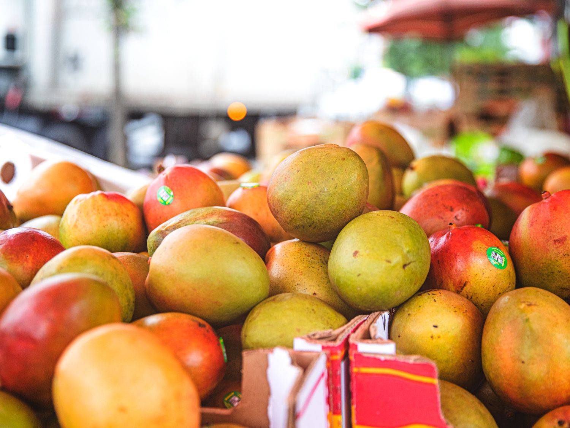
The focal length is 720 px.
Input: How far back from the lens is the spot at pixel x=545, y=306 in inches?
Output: Around 27.8 inches
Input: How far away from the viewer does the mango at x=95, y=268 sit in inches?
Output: Around 26.8 inches
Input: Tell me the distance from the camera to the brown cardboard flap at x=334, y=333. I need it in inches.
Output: Around 27.1 inches
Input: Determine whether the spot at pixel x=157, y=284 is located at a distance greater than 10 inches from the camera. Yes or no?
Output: Yes
